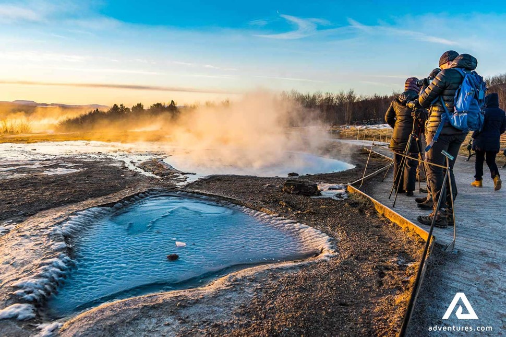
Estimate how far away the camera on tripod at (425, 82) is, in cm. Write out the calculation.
Edge pixels: (417, 84), (433, 79)
Actual size: about 28.4 cm
Apparent size = sqrt((433 - 417)^2 + (84 - 79)^2) = 17 px
Focal length: about 320 px
Depth = focal length * actual size / apparent size = 320 * 28.4 / 17 = 534.6 cm
